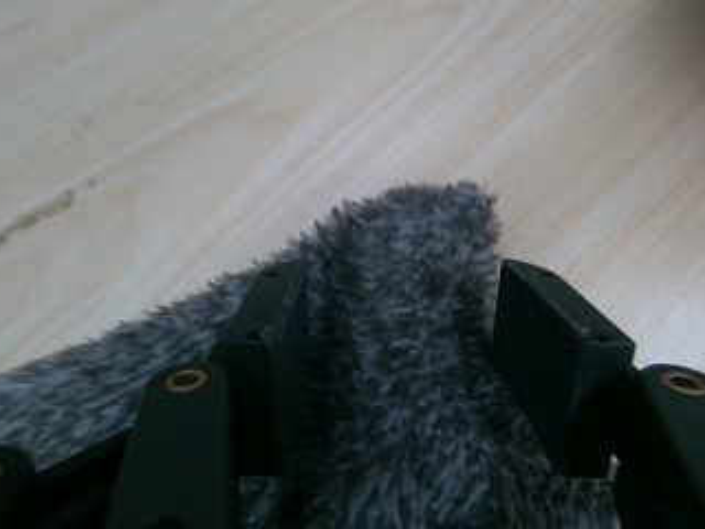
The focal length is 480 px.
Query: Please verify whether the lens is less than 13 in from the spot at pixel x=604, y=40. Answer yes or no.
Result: Yes
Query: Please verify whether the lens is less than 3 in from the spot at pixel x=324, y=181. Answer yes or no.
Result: No
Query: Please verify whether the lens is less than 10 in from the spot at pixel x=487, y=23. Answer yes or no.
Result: Yes
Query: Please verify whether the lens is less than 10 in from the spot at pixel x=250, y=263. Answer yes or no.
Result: Yes
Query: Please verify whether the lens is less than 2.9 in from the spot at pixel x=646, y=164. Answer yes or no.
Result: No
